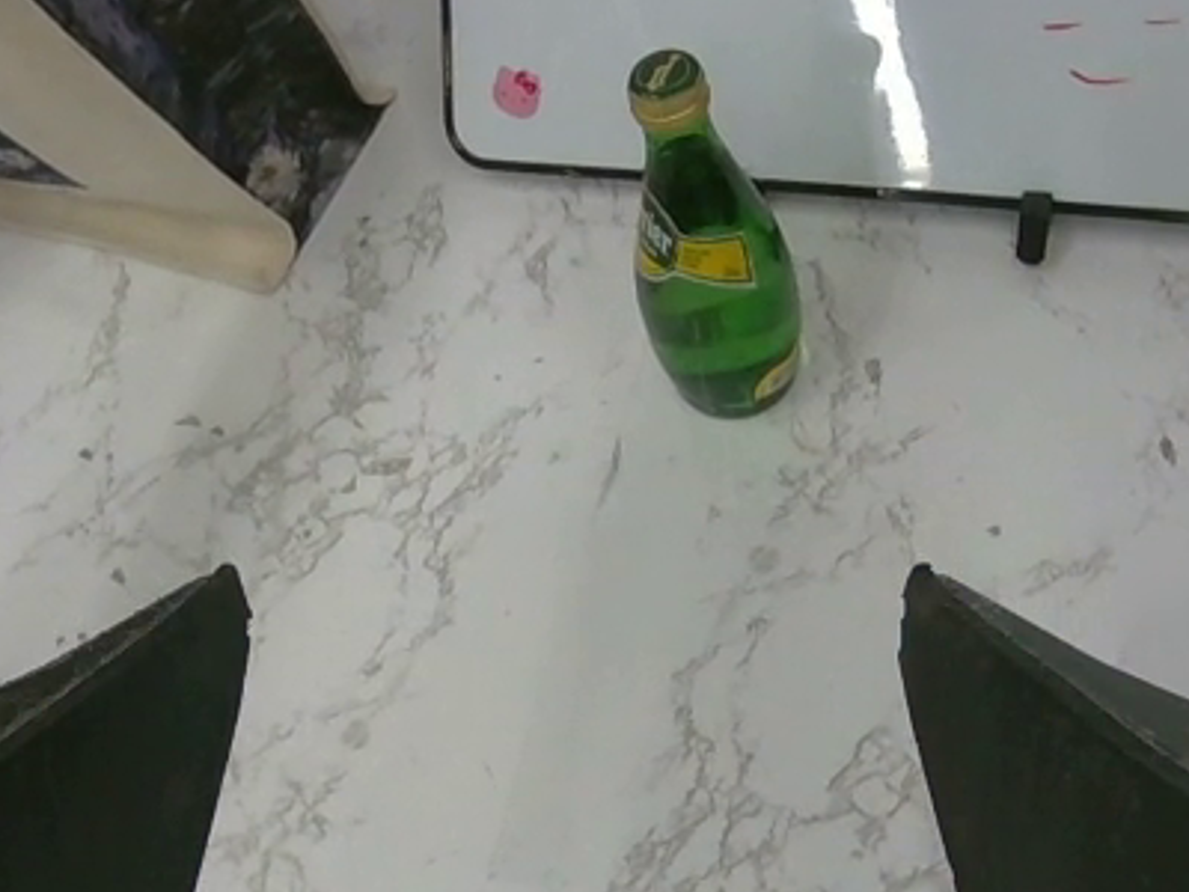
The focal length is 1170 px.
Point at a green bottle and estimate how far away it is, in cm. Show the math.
Location: (717, 289)
Endpoints: (641, 235), (778, 231)
Span in the image = √((778 - 641)² + (235 - 231)²) = 137 px
Actual span ≈ 5.5 cm
Distance = focal length × actual span / span in the image = 1170 × 5.5 / 137 = 47.0 cm
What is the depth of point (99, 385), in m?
0.66
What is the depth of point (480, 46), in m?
0.62
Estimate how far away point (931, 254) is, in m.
0.56
